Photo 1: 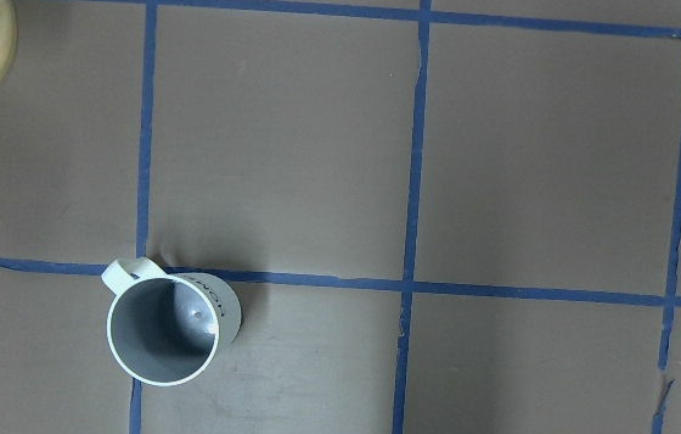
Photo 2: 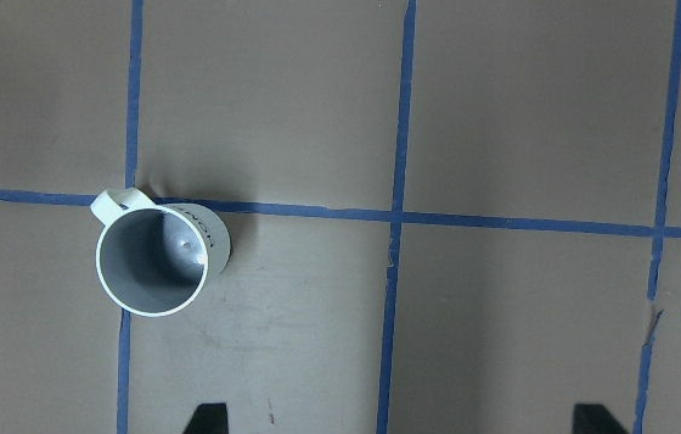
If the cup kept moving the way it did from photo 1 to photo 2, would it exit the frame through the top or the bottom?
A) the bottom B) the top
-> B) the top
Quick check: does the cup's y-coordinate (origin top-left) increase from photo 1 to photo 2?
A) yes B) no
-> B) no
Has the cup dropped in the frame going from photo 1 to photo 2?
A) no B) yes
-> A) no
